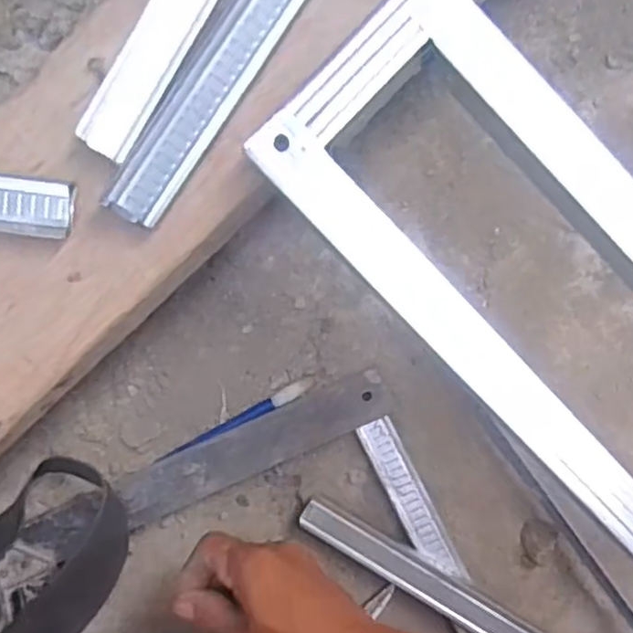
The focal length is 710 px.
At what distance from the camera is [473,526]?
0.520 m

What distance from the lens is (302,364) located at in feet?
1.735

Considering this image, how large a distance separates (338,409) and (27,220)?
238mm

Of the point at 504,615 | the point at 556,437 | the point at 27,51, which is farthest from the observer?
the point at 504,615

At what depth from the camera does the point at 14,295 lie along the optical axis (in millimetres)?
399

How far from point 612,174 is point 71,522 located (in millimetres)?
419

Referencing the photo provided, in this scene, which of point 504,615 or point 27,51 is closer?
point 27,51

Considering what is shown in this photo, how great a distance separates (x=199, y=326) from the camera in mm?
526

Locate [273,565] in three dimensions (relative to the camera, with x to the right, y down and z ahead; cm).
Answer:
(-2.3, 14.0, 38.5)

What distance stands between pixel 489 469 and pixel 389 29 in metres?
0.311

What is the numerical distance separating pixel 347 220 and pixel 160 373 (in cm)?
21.4

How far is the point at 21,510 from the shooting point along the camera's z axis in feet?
1.673

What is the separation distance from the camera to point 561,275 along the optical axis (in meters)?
0.535

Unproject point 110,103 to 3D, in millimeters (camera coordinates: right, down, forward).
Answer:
(-103, -105, 391)

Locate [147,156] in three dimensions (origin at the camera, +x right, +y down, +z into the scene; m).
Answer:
(-0.083, -0.077, 0.378)

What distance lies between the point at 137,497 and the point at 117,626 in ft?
0.332

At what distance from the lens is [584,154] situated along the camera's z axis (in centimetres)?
37.4

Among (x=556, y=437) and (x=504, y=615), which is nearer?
(x=556, y=437)

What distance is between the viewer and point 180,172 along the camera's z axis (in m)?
0.387

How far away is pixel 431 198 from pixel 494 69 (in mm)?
165

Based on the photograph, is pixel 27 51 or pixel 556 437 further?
pixel 27 51

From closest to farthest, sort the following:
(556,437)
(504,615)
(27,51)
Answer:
(556,437)
(27,51)
(504,615)

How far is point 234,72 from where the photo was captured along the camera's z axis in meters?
0.388
